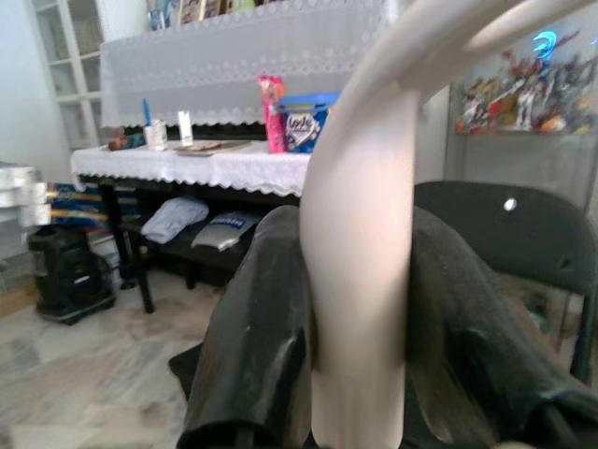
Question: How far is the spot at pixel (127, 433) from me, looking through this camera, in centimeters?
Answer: 103.3 centimeters

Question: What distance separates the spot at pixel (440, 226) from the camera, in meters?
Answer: 0.076 meters

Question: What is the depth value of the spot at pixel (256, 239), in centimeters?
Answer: 7.8 centimeters

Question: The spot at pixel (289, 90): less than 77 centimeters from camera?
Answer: no

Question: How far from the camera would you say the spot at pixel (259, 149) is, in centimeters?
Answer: 124.5 centimeters

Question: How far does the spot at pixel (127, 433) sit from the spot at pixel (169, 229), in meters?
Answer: 0.623 meters

